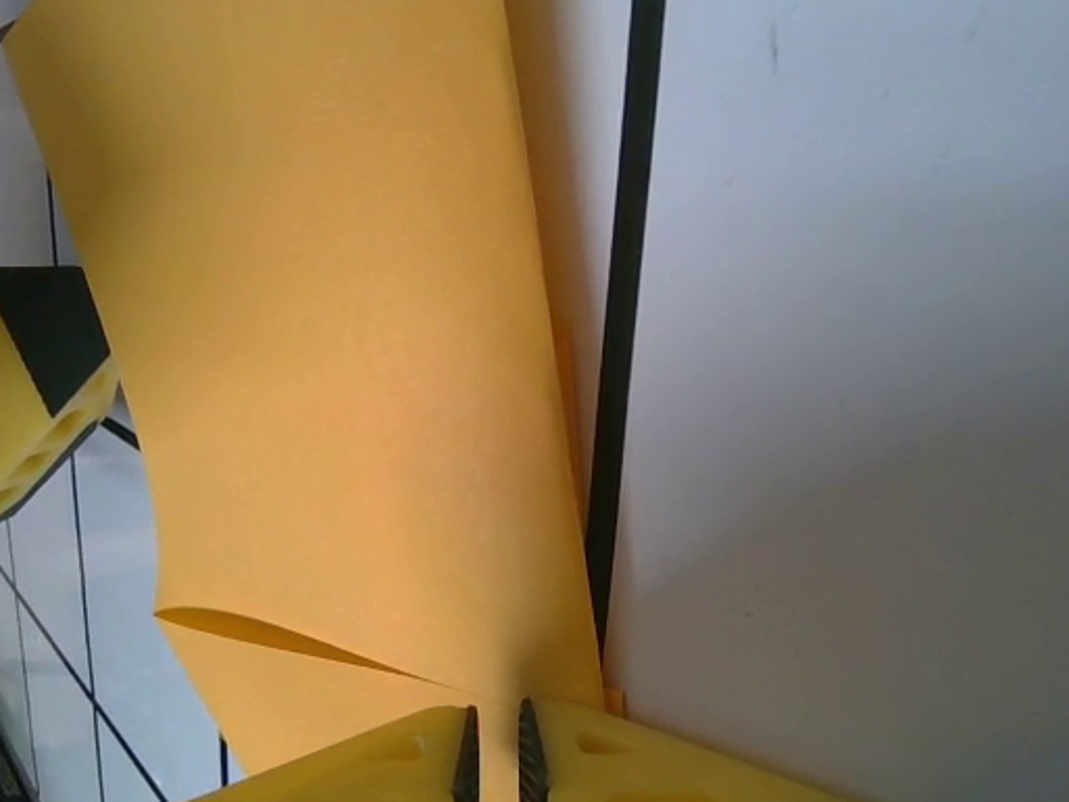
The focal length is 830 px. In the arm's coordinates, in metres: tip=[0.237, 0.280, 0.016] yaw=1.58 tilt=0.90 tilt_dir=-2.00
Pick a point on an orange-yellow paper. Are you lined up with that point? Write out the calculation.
Orange-yellow paper: pixel (280, 130)
Going straight down, the gripper lands at: (522, 737)
Offset right in the image: about -0.029 m
Offset up in the image: about 0.072 m
Image right, in the arm's axes = (cos(yaw), sin(yaw)) = (cos(1.58), sin(1.58)) = (-0.009, 1.000)
Image up, in the arm's axes = (-sin(yaw), cos(yaw)) = (-1.000, -0.009)
Move = offset right * image right + offset up * image up = -0.029 * (-0.009, 1.000) + 0.072 * (-1.000, -0.009) = (-0.072, -0.030) m
Goal = tip + move = (0.237, 0.280) + (-0.072, -0.030) = (0.165, 0.250) m
Length of the move = sqrt((-0.072)^2 + (-0.030)^2) = 0.078 m
Lined up (within 0.02 m)? 0.078 >= 0.02, so no
